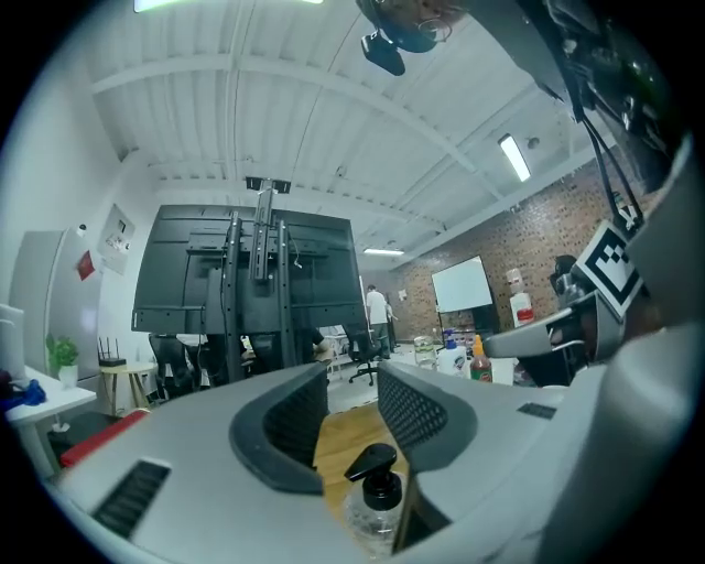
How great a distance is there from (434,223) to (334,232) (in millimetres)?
3733

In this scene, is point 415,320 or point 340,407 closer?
point 340,407

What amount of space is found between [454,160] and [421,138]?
677 mm

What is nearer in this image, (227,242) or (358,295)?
(227,242)

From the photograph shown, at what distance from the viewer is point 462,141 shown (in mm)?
1670

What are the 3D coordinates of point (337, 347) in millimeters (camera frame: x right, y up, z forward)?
(-271, -1320, 3035)

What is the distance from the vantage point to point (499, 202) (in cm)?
272.9

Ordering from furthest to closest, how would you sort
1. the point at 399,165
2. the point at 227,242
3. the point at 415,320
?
the point at 415,320 > the point at 399,165 > the point at 227,242

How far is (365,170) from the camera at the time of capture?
216.9 centimetres

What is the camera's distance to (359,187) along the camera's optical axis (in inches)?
99.32

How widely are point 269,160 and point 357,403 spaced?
10.519ft

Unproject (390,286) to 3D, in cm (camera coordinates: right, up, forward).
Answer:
(130.8, -27.9, 552.3)

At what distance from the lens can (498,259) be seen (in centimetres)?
281.1

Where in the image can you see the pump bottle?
[372, 501]

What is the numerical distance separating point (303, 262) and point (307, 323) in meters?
0.320

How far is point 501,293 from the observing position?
272.5cm

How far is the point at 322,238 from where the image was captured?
979mm

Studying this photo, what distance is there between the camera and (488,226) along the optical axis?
299.0 cm
